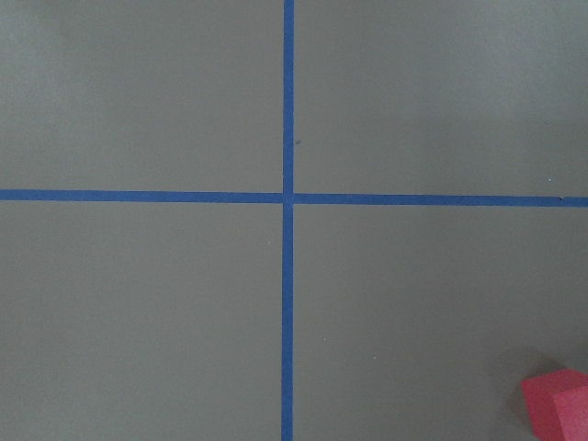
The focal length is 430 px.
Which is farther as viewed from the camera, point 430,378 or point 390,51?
point 390,51

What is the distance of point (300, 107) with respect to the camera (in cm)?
41.2

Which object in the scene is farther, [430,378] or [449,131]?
[449,131]

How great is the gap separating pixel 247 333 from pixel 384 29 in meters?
0.324

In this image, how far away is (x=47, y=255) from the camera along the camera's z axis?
1.260 feet

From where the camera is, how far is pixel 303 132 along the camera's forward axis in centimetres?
41.0

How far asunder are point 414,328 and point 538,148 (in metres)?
0.216

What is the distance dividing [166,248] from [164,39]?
0.667 feet

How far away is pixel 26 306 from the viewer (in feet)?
1.240

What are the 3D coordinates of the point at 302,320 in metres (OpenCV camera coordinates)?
(0.008, 0.089, 0.389)

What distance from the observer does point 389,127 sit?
1.361ft

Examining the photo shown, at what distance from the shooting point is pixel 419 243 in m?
0.403

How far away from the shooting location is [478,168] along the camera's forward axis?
1.359ft

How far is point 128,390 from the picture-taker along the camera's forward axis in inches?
14.71

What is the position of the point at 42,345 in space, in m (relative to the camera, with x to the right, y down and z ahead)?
(-0.221, 0.109, 0.375)

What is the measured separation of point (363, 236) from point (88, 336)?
0.864ft

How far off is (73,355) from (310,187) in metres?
0.260

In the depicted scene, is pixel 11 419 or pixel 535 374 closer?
pixel 11 419

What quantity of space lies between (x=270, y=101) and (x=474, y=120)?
201 mm

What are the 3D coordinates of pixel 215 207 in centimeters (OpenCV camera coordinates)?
(-7.3, -1.4, 39.7)

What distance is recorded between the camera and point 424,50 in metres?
0.426
